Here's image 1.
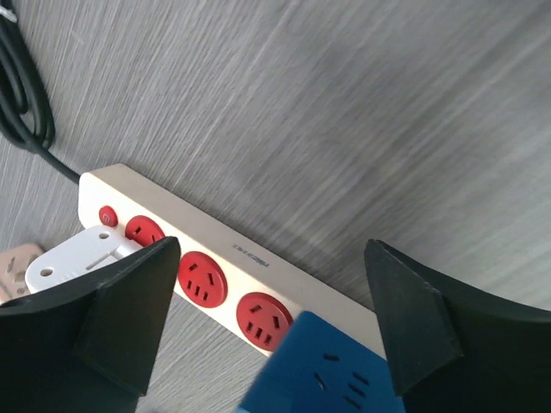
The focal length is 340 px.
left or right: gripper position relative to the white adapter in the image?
Right.
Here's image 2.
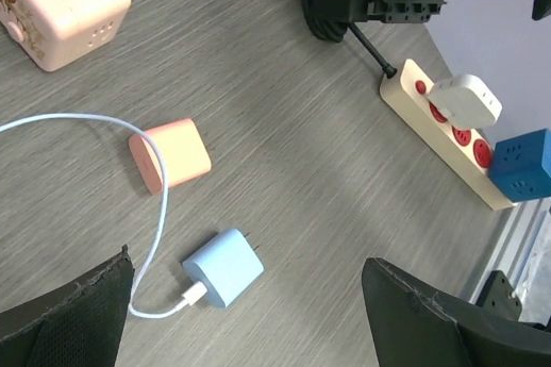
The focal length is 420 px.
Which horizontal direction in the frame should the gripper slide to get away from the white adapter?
Left.
